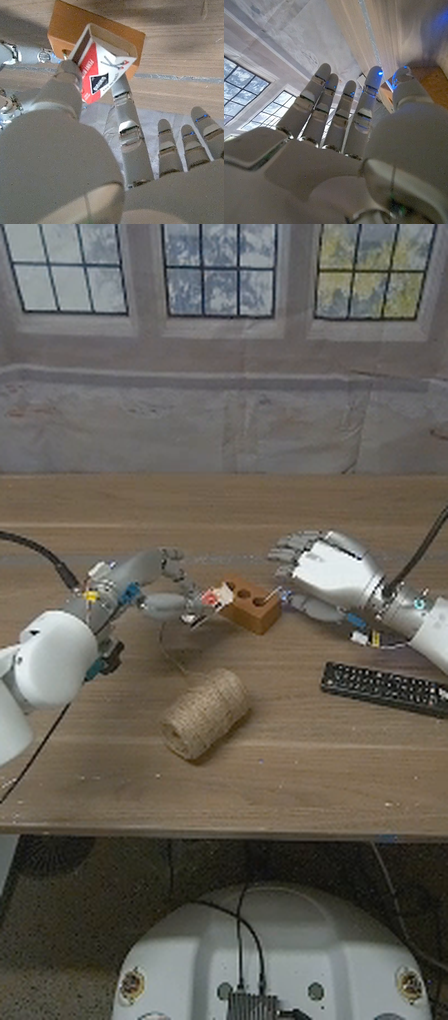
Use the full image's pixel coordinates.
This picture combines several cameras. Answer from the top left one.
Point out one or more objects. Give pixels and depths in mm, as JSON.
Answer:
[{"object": "match box", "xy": [98, 68], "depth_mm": 139}, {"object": "wooden block", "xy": [73, 24], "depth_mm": 212}]

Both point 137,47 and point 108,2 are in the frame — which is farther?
point 137,47

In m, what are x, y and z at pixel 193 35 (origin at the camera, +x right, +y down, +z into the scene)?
(0.089, -0.076, 0.192)

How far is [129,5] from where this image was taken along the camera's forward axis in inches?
7.23

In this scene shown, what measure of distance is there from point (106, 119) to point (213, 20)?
52.7 centimetres

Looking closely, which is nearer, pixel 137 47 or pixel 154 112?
pixel 137 47

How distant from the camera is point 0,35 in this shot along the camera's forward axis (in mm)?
348

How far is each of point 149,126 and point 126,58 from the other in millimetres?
466

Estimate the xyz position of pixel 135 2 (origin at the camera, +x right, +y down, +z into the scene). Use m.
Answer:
(0.023, -0.093, 0.177)

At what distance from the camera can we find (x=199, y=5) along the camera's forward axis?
15.5 centimetres

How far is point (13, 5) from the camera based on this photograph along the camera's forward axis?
0.810 feet

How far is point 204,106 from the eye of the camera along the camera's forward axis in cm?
41.4

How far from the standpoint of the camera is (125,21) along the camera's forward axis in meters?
0.210

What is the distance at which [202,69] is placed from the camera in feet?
0.838

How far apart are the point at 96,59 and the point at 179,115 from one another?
466mm

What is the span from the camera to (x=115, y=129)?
25.42 inches

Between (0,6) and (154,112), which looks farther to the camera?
(154,112)

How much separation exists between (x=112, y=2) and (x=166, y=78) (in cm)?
16.7
